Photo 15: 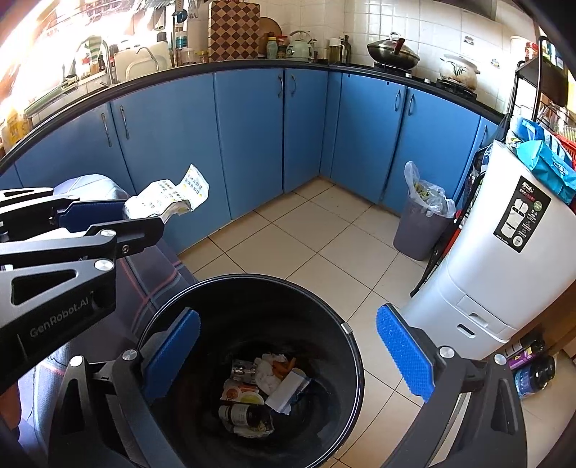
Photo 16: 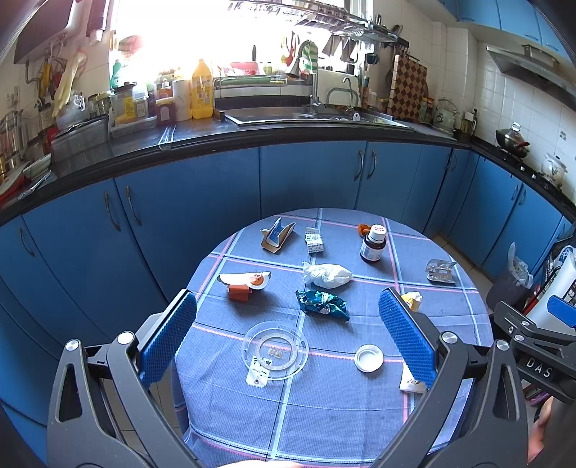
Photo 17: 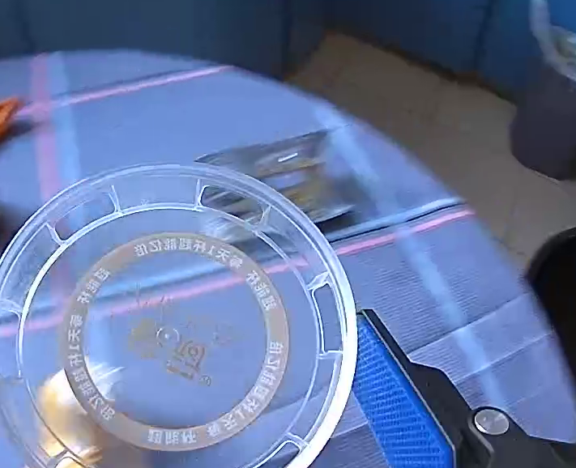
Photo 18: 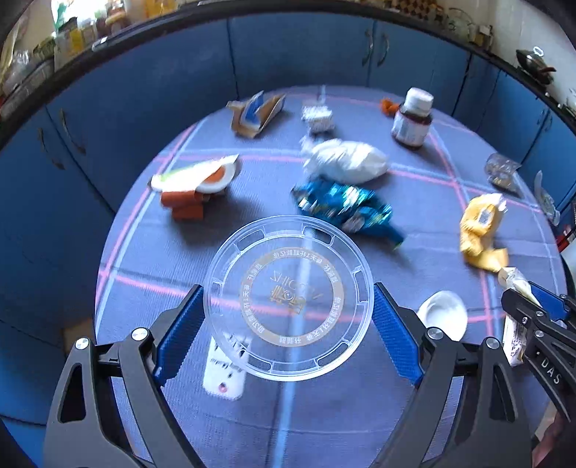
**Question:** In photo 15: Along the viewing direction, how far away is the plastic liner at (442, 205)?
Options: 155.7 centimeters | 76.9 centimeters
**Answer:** 76.9 centimeters

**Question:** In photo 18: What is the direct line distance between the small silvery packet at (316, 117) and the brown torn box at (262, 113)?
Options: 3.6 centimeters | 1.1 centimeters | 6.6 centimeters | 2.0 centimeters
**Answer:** 6.6 centimeters

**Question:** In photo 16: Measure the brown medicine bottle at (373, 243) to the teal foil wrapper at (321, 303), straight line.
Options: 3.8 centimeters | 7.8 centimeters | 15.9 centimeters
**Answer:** 15.9 centimeters

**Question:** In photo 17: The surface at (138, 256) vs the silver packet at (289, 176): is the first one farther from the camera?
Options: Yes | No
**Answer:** No

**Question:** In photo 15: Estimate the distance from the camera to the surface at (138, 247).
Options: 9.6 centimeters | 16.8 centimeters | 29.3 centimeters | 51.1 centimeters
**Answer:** 9.6 centimeters

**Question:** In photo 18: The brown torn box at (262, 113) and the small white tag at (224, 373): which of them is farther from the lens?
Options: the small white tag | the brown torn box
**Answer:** the brown torn box

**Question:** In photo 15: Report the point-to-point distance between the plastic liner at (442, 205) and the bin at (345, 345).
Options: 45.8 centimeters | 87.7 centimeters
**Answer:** 87.7 centimeters

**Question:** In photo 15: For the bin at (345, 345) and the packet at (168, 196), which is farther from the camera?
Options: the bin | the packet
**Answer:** the bin

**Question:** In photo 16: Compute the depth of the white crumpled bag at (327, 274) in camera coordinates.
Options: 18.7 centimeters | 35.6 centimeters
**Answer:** 35.6 centimeters

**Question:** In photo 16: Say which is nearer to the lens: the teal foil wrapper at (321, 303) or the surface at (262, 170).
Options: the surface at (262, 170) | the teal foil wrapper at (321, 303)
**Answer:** the teal foil wrapper at (321, 303)

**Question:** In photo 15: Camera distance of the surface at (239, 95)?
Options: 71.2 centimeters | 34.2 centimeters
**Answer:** 71.2 centimeters

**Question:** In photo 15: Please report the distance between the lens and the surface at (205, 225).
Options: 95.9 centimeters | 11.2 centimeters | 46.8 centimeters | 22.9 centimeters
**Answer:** 95.9 centimeters

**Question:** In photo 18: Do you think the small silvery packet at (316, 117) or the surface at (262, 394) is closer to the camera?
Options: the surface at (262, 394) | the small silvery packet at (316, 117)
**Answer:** the surface at (262, 394)

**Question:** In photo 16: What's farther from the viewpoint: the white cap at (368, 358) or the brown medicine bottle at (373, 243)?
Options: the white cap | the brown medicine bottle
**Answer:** the brown medicine bottle

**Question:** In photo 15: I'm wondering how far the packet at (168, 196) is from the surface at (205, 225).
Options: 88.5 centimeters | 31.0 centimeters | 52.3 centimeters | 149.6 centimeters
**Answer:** 88.5 centimeters

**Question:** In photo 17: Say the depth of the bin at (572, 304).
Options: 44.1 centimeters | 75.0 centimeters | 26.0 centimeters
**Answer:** 44.1 centimeters

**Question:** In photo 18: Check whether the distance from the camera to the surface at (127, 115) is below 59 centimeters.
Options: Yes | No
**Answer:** Yes

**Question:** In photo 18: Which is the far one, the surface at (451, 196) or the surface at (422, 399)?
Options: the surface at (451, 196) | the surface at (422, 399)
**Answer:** the surface at (451, 196)

